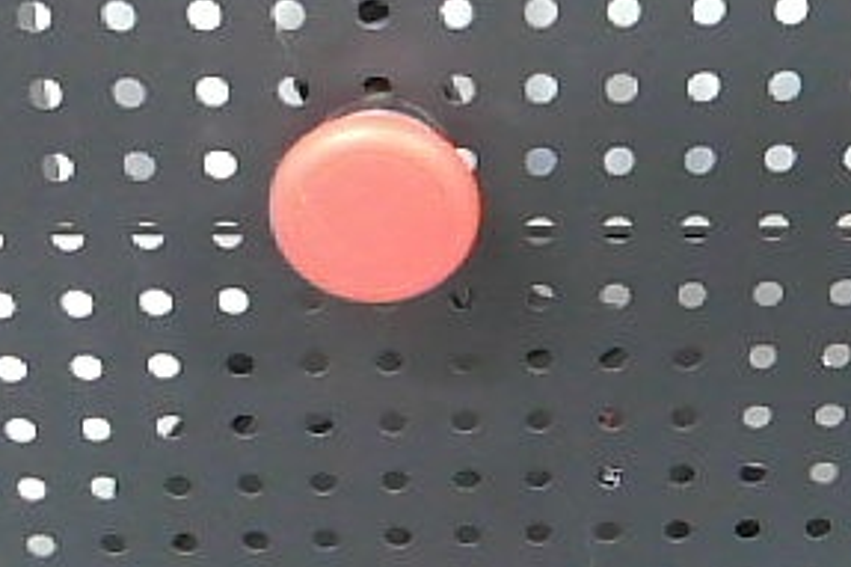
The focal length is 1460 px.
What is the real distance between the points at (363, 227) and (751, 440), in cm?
10.6
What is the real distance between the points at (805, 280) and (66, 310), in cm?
15.2
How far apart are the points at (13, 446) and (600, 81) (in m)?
0.152
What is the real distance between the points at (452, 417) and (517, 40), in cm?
8.8
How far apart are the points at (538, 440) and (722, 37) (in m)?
0.100
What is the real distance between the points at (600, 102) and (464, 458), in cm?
8.9
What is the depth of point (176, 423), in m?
0.314
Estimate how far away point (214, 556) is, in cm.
33.1
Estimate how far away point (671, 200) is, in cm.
29.2
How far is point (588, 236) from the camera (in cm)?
29.6
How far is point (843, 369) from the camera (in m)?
0.311
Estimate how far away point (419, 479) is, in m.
0.322
